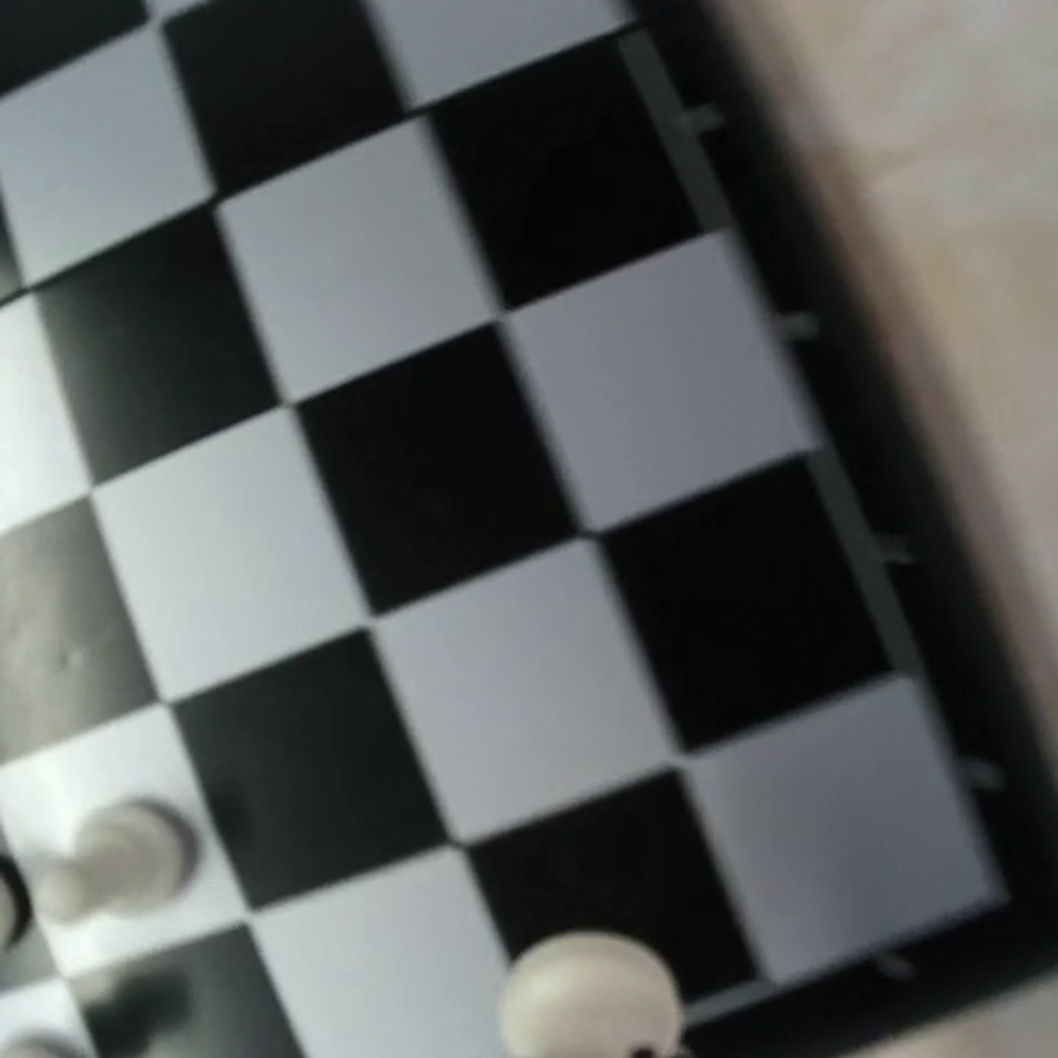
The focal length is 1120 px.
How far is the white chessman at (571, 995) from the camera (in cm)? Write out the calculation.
Real size ≈ 1.7 cm
Endpoints: (503, 995), (677, 995)
Apparent size = 677 − 503 = 174 px
Depth = focal length × real size ÷ apparent size = 1120 × 1.7 ÷ 174 = 10.9 cm
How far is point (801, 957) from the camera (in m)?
0.14
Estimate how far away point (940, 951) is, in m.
0.14
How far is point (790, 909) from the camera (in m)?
0.14
